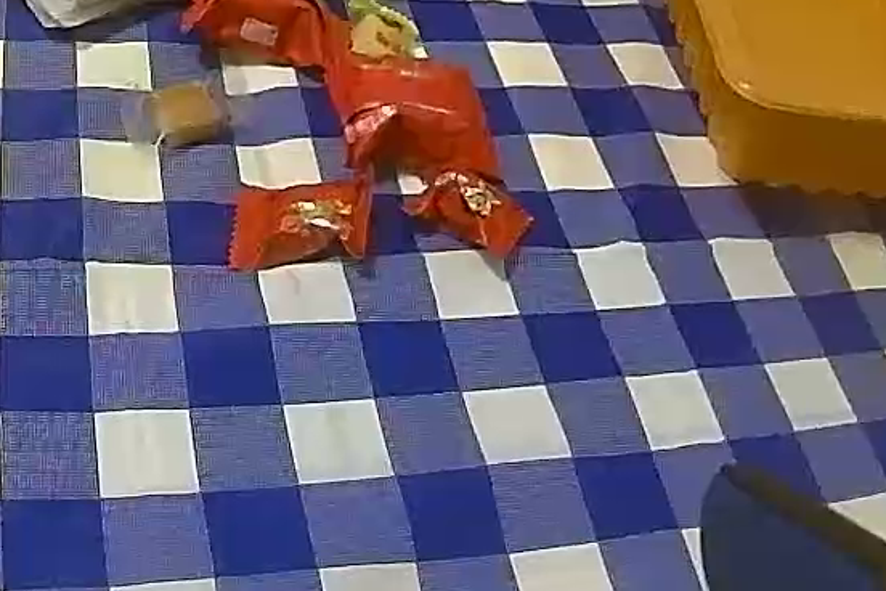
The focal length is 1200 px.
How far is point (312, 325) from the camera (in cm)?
36.5
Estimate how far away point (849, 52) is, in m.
0.52
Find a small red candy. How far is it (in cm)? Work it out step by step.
Position in the image: (312, 219)
Edges: (233, 230), (370, 215)
Apparent size = sqrt((370 - 233)^2 + (230 - 215)^2) = 138 px
True size: about 4.4 cm
Distance = focal length * true size / apparent size = 1200 * 4.4 / 138 = 38.3 cm
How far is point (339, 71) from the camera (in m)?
0.41
